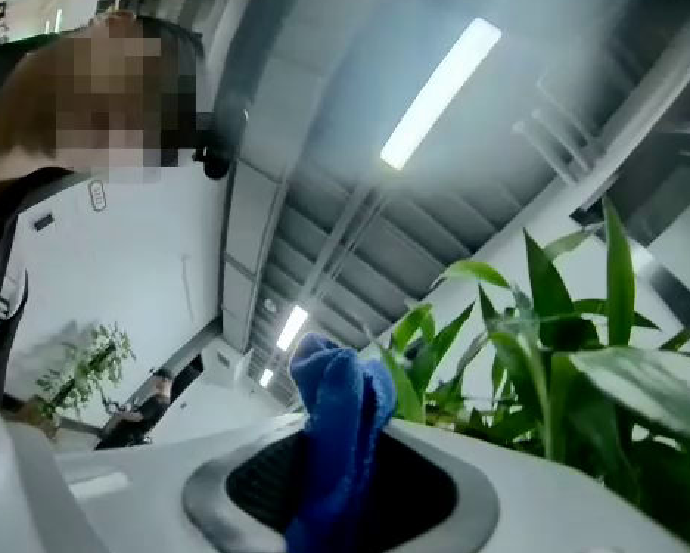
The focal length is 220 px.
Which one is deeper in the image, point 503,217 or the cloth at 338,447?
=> Probably point 503,217.
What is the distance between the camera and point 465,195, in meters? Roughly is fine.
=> It's about 1.65 m away.
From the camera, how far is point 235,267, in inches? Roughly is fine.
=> Roughly 108 in.
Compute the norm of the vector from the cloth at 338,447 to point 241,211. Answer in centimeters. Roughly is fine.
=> Somewhere around 251 cm.
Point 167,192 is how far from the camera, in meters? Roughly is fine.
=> The camera is 1.76 m from point 167,192.
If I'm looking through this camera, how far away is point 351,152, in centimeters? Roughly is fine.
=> 186 cm or so.
